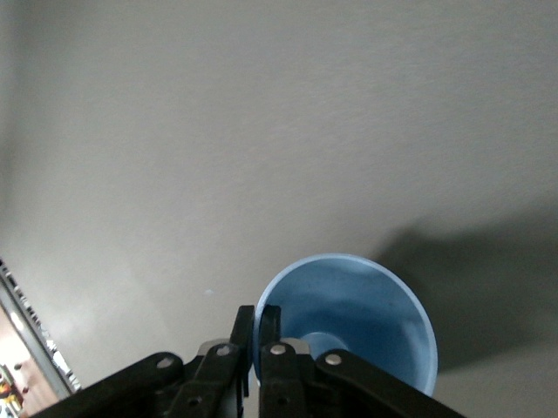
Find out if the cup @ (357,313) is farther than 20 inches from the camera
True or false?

false

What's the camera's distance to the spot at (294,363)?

~4.4 inches

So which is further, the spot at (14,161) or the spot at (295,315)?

the spot at (14,161)

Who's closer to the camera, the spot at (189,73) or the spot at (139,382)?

the spot at (139,382)

